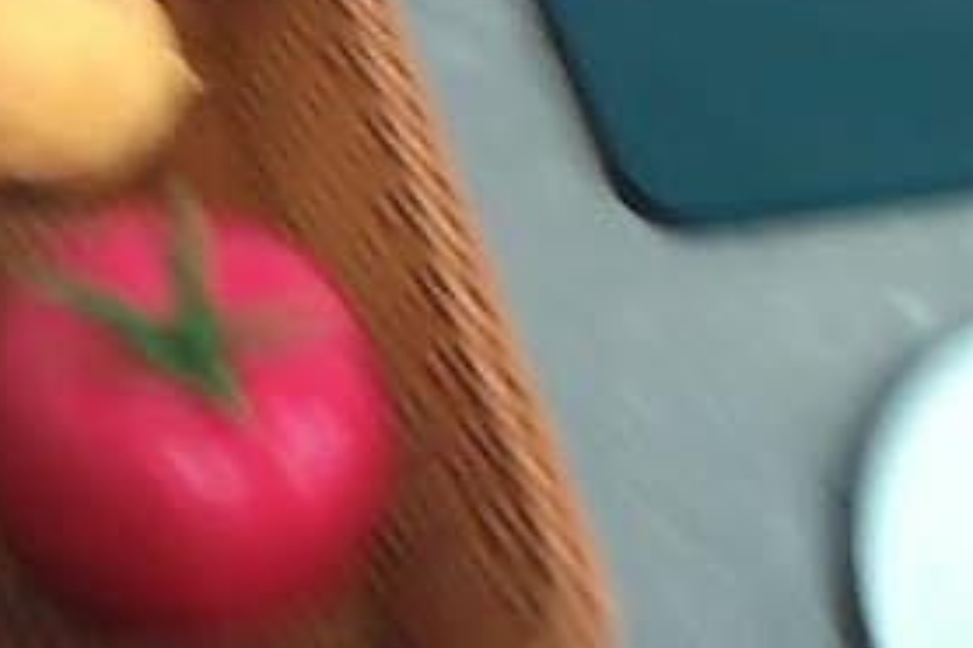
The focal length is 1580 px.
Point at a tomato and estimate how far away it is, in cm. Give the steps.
Pixel: (180, 394)
Edge pixels: (167, 209), (199, 628)
Apparent size = √((199 - 167)² + (628 - 209)²) = 420 px
Actual size ≈ 8.2 cm
Depth = focal length · actual size / apparent size = 1580 · 8.2 / 420 = 30.8 cm
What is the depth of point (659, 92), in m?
0.458
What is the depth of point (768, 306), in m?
0.439
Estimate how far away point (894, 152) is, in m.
0.475
